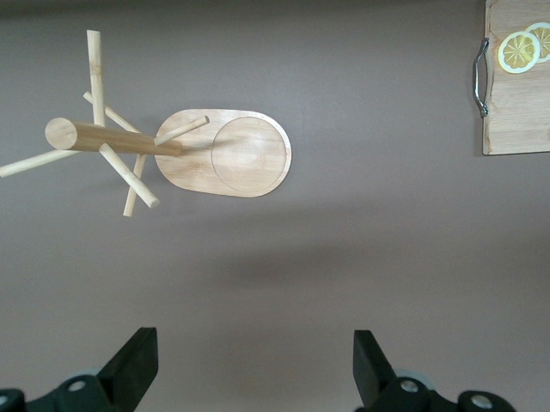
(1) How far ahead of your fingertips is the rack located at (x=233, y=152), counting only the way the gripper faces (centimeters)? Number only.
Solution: 38.2
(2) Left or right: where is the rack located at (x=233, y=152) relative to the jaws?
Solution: left
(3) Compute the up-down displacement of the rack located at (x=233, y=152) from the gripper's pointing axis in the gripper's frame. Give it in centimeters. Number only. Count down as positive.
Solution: -12.1
